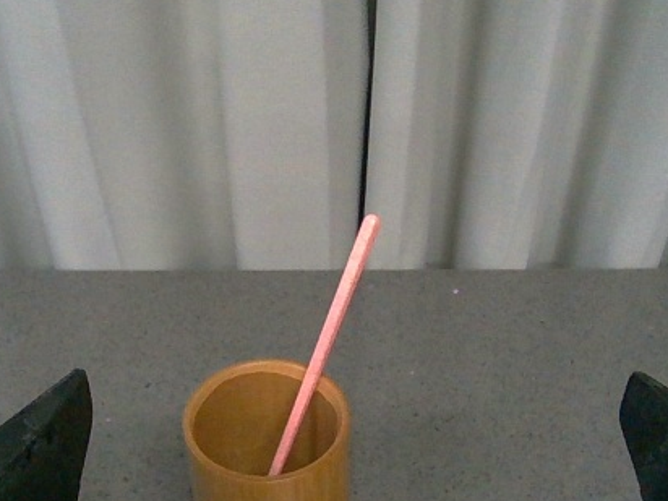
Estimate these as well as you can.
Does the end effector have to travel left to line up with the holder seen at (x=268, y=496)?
Yes.
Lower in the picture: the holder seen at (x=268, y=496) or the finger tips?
The holder seen at (x=268, y=496).
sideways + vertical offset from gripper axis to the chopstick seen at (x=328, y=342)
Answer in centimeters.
Right: 1.0cm; down: 13.3cm.
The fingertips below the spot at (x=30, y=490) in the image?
No.
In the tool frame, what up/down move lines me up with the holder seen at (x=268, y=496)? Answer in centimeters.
Down: 16.7cm.
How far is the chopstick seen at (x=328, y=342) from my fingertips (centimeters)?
22.3cm.
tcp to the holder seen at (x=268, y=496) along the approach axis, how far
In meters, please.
0.113m.
